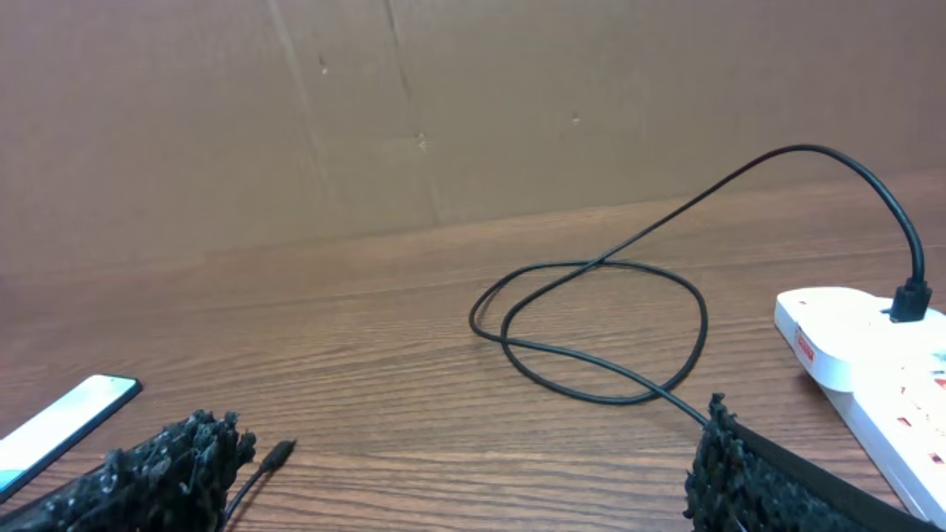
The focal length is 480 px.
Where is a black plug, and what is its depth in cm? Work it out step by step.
Pixel: (911, 300)
Edge pixels: (906, 321), (916, 281)
Size in pixels = √((916 - 906)² + (321 - 281)²) = 41 px
Real size ≈ 2.3 cm
Depth = focal length × real size / size in pixels = 480 × 2.3 / 41 = 26.9 cm
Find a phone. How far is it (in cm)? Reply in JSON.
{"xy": [70, 418], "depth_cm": 41.7}
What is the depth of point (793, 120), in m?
0.529
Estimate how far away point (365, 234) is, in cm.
68.1
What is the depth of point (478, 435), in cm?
32.4
